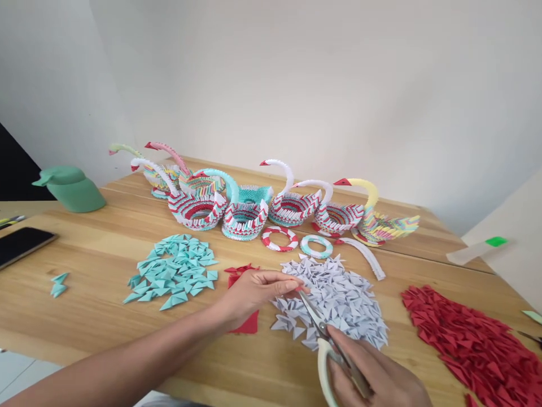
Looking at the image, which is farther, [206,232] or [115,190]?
[115,190]

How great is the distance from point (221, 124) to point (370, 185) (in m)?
0.533

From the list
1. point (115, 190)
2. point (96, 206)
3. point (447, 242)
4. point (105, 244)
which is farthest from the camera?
point (447, 242)

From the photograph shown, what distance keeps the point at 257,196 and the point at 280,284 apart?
358 millimetres

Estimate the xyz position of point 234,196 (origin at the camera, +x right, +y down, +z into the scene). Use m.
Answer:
(-0.083, -0.020, 0.396)

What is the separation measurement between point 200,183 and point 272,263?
36.9 centimetres

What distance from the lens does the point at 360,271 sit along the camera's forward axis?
0.436 meters

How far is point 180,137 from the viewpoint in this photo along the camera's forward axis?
1.984 feet

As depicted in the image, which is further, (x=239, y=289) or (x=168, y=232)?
(x=168, y=232)

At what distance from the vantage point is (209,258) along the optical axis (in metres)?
0.375

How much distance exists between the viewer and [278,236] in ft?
1.592

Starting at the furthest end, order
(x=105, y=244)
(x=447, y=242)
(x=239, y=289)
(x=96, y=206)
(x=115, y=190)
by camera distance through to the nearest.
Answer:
(x=447, y=242), (x=115, y=190), (x=96, y=206), (x=105, y=244), (x=239, y=289)

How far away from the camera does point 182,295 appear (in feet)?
0.997

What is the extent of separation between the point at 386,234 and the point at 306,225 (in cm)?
21.1

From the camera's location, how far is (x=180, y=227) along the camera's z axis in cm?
44.3

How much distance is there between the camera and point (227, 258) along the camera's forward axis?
39.1 centimetres

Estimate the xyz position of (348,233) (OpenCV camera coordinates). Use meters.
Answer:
(0.232, 0.119, 0.546)

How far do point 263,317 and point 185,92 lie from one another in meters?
0.809

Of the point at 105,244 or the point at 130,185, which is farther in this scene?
the point at 130,185

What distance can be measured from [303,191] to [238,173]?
0.925 feet

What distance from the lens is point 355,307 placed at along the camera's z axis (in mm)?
351

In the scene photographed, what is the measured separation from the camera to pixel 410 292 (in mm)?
411

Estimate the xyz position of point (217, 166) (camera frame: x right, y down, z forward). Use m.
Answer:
(-0.207, -0.186, 0.669)
